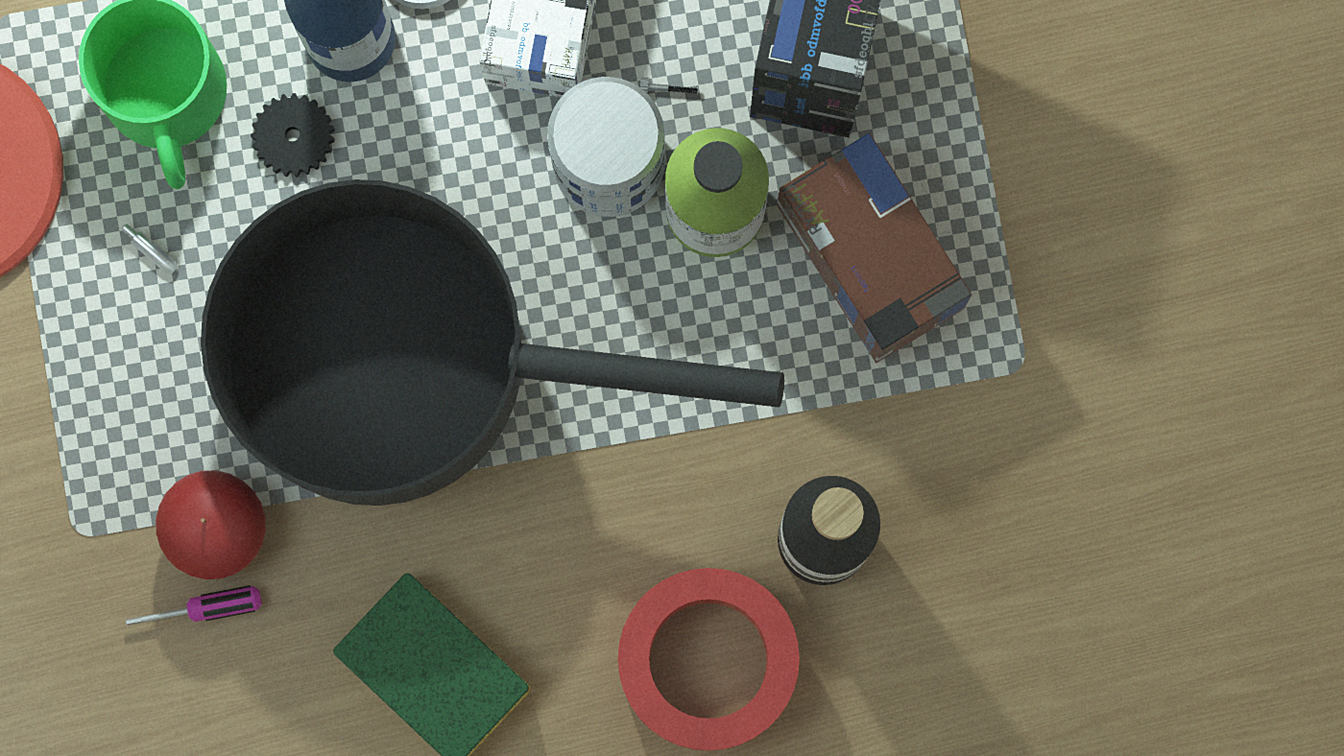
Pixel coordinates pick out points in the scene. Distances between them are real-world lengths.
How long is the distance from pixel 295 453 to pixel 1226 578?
61.3cm

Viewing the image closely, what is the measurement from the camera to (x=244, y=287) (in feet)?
8.19

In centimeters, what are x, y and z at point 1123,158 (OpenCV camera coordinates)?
(29.8, -14.5, 252.9)

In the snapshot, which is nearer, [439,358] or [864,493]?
[864,493]

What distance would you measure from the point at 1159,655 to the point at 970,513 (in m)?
0.15

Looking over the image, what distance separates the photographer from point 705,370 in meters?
2.38

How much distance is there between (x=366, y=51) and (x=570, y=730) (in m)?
0.46

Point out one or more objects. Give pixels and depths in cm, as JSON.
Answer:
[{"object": "sponge", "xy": [431, 669], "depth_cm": 245.8}, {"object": "bottle", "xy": [716, 192], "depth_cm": 236.4}]

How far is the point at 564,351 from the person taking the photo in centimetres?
239.7

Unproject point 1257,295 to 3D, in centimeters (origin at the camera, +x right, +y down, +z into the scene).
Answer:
(38.4, -5.5, 251.8)

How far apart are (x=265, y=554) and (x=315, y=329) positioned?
15.0cm

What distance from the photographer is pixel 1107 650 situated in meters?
2.49

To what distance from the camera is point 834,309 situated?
8.257 feet

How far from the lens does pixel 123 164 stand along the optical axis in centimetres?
252.8

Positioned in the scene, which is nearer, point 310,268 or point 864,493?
point 864,493

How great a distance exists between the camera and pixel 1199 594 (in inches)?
98.30

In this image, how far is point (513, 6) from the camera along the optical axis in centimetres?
246.1
